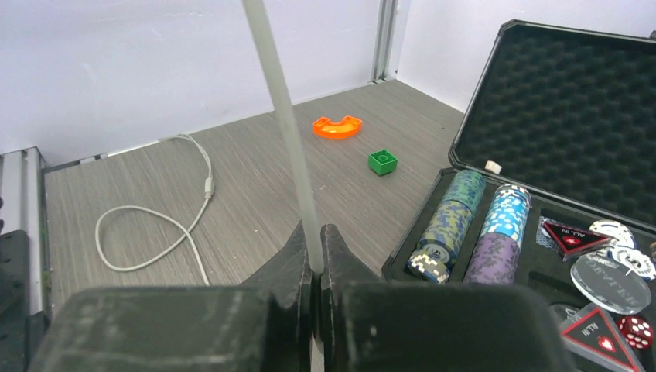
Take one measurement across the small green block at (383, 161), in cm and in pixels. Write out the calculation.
Real size ≈ 4.3 cm
Endpoints: (370, 167), (395, 157)
Size in the image = √((395 - 370)² + (167 - 157)²) = 27 px
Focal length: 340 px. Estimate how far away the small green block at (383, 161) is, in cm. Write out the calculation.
Distance = focal length × real size / size in the image = 340 × 4.3 / 27 = 54.1 cm
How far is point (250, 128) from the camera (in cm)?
60.5
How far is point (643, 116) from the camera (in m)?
0.390
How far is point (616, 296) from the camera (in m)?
0.288
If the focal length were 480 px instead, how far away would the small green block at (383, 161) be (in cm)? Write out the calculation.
Distance = focal length × real size / size in the image = 480 × 4.3 / 27 = 76.4 cm
